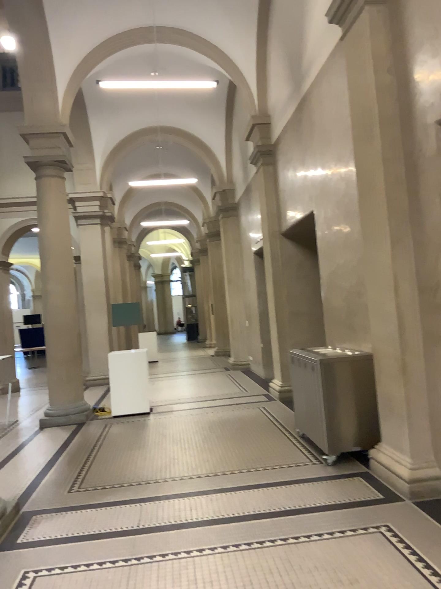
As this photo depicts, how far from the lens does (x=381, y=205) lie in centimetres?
402

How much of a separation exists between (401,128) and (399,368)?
1.88 metres

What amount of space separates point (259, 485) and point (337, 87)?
389cm

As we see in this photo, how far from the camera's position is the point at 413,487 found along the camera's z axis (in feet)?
12.3

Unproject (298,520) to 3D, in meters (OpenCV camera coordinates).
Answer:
(0.57, 1.67, 3.53)

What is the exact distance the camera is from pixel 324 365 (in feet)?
15.7

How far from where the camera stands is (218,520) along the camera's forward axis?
3641 millimetres

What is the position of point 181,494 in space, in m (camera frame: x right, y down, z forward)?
(-0.32, 1.75, 4.17)

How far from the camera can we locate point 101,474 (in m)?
4.74

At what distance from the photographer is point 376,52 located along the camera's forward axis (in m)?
3.97

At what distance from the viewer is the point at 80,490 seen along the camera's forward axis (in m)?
4.39

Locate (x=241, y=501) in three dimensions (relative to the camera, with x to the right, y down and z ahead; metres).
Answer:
(0.17, 1.72, 3.95)

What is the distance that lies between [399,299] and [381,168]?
107cm

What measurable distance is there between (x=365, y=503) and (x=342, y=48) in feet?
12.8

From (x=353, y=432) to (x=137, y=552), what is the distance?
222cm

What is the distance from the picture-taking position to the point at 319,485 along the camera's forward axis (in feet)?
13.7

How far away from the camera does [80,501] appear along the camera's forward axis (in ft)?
13.6
